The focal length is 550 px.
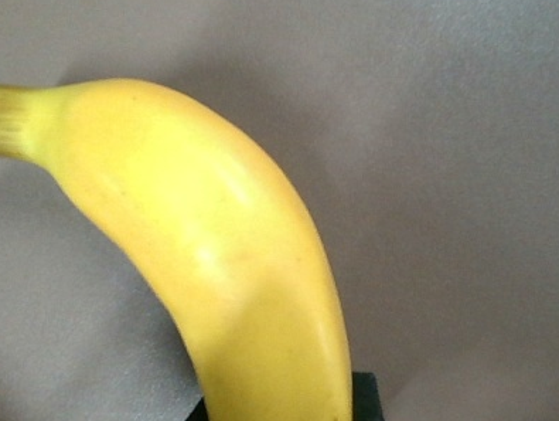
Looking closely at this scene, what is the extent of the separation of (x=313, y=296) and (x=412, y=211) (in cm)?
6.3

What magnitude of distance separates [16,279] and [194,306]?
8.8cm

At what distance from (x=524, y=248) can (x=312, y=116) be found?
0.250 feet

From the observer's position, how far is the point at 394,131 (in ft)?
0.539

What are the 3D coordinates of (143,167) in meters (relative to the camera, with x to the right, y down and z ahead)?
(-0.028, -0.009, 0.115)

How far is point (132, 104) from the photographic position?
0.119m

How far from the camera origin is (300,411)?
0.117 metres

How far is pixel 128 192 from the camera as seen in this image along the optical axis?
117 millimetres

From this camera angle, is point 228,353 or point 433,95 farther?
point 433,95

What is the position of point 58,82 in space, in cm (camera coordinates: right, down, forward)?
(-6.7, -3.9, 17.4)

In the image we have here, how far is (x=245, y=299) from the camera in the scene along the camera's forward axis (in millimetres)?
113

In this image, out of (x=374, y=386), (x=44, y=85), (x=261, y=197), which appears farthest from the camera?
(x=44, y=85)

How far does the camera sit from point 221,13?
0.169 metres

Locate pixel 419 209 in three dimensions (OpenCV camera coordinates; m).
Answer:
(0.043, 0.000, 0.164)

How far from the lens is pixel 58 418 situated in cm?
17.8

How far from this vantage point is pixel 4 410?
179mm

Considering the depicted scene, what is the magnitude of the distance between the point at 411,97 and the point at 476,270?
56 mm

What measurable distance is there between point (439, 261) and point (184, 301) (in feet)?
0.271

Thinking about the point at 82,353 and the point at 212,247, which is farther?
the point at 82,353

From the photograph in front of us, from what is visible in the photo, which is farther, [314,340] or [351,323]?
[351,323]

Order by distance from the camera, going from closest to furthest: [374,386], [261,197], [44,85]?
[261,197] → [374,386] → [44,85]

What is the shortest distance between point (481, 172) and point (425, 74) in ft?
0.112

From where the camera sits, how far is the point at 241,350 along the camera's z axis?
0.379ft
